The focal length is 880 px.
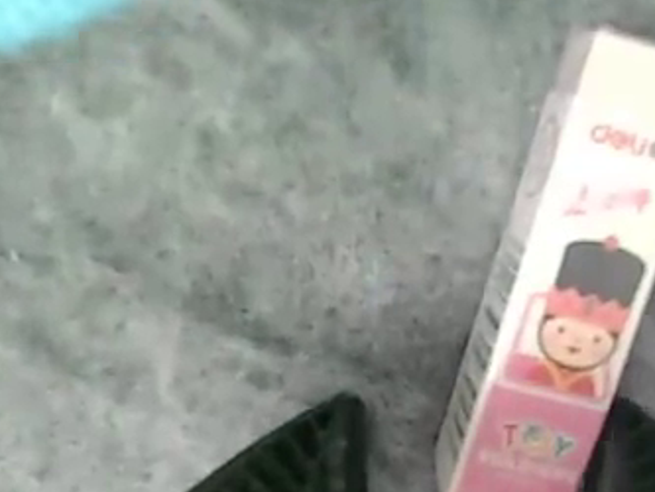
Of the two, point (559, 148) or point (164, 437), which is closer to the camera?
point (559, 148)

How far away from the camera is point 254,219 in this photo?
0.380ft

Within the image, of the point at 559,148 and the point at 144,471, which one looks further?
the point at 144,471

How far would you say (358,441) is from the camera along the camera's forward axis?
0.380ft

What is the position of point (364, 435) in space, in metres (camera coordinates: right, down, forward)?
(0.005, 0.025, 0.118)

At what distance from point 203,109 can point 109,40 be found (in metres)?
0.013

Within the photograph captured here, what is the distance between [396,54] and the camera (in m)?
0.111

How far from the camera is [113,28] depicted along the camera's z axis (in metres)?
0.113

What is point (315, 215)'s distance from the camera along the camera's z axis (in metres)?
0.115

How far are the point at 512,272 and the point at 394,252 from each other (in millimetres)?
18

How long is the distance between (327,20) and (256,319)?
1.54 inches

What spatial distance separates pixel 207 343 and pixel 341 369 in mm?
18

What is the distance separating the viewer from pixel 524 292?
10.0 cm

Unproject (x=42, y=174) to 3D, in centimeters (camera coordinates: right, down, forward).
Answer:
(-3.5, -0.9, 11.7)

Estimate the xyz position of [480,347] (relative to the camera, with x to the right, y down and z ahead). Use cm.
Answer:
(1.9, 1.3, 10.9)

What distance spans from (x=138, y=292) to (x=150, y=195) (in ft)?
0.041

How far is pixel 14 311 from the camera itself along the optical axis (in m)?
0.120

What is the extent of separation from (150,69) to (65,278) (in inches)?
1.13

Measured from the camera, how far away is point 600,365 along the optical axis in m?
0.101

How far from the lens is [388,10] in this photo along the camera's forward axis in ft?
0.363
